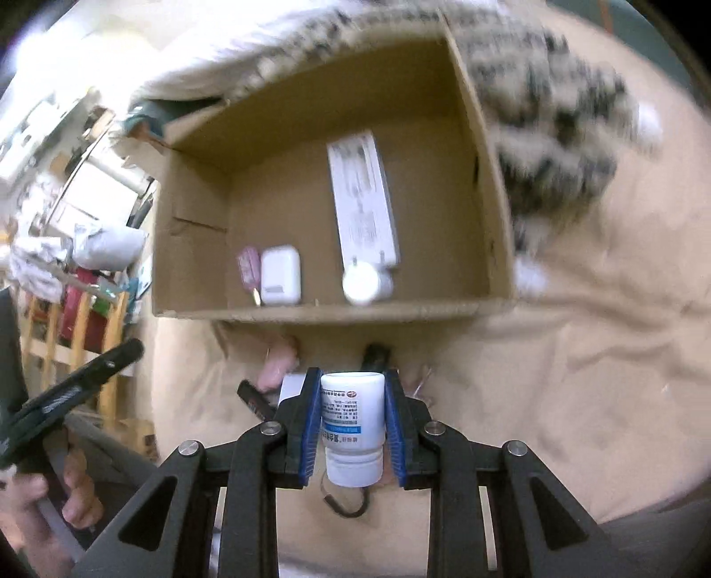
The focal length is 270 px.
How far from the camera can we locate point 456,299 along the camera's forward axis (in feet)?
0.645

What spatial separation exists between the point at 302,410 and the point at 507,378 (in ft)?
0.489

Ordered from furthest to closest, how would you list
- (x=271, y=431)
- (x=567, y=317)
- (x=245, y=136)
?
(x=245, y=136)
(x=567, y=317)
(x=271, y=431)

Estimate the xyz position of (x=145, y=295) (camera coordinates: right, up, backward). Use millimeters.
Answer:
(-1192, 77, -1239)

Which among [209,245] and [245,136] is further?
[209,245]

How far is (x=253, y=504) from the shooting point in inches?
1.89

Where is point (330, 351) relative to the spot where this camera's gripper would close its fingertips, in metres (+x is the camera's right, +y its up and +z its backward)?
(-0.020, 0.002, -0.095)

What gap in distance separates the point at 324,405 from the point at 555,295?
0.595 feet

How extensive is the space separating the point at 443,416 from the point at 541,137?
0.741 feet

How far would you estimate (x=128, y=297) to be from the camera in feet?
4.015

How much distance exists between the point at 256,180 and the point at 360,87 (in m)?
0.161

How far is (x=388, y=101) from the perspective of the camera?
189mm

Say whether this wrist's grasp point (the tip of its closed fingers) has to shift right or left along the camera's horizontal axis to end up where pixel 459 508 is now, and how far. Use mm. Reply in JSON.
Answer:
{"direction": "right", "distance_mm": 23}

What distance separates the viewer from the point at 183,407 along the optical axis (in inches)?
10.52

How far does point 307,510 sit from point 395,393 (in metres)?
0.174

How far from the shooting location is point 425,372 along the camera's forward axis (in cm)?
19.2

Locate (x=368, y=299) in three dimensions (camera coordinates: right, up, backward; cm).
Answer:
(1.0, 0.6, -18.3)

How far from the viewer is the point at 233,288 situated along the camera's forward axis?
0.939 feet

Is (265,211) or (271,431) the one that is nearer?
(271,431)

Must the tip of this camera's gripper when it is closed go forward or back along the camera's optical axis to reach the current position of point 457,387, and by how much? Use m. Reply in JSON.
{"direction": "forward", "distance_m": 0.050}

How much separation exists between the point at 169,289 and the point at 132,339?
0.068m

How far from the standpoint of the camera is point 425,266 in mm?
207

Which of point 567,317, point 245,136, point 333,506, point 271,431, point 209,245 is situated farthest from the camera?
point 209,245

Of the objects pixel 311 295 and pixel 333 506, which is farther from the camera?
pixel 311 295

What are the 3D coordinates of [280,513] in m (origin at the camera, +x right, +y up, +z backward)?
(-0.067, -0.187, -0.192)

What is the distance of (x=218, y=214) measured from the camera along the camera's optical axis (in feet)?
0.889

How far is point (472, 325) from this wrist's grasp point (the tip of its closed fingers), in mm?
107
